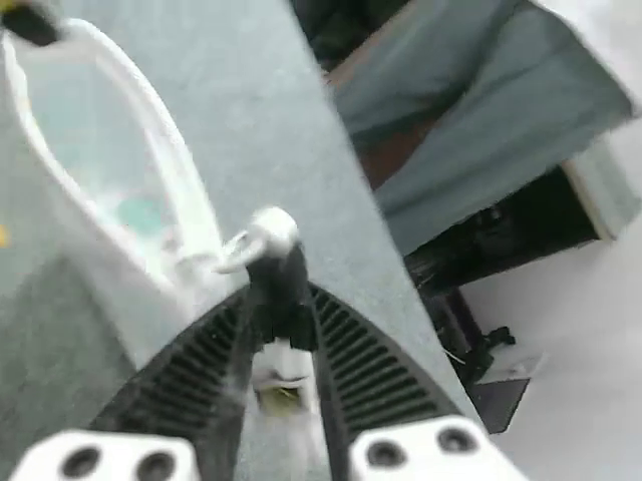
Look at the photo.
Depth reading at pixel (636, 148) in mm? 1407
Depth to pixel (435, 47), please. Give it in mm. 836
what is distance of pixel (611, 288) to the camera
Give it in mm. 1350
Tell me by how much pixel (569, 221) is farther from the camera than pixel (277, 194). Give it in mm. 898
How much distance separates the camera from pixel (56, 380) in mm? 296
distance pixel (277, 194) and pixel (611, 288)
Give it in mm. 1270
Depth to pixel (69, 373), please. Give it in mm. 302
